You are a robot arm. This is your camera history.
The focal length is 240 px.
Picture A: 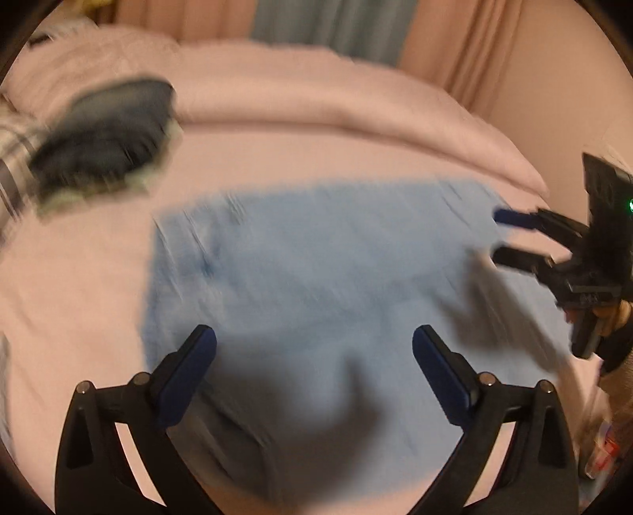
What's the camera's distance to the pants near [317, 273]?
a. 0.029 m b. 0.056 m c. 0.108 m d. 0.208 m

d

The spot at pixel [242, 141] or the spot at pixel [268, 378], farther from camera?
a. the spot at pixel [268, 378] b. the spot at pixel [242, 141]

b

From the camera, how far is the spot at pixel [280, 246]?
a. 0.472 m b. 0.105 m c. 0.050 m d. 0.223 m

d

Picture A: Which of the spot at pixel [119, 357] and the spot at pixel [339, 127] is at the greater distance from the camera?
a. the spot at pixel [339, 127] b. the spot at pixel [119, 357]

a

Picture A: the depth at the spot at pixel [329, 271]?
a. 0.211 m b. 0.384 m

a

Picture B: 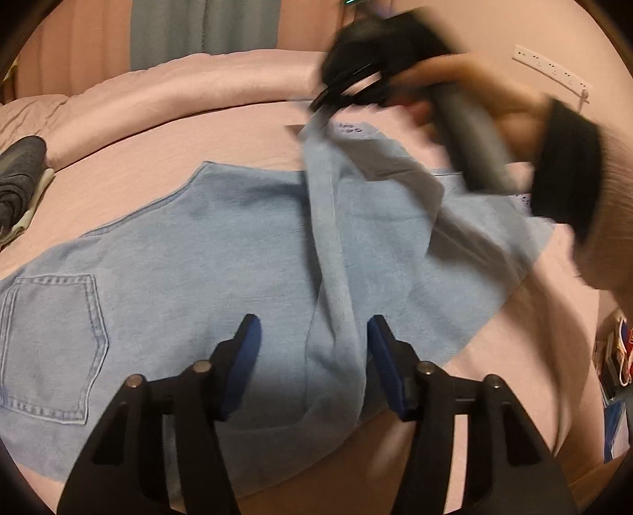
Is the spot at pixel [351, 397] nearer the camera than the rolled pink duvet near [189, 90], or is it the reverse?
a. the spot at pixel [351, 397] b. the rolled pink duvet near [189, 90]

a

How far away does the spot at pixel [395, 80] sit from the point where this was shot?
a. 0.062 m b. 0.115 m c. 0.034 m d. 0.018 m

b

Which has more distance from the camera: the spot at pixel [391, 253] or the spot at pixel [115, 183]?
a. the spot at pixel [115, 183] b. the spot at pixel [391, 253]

a

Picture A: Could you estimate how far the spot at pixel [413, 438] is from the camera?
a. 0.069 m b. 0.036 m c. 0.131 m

c

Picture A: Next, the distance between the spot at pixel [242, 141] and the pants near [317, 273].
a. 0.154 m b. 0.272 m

b

